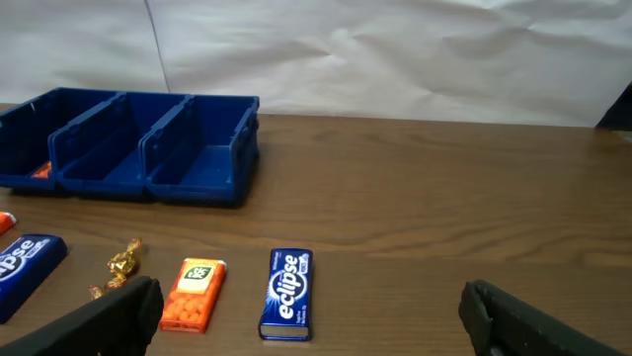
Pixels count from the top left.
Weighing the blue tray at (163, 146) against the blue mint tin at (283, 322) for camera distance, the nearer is the blue mint tin.
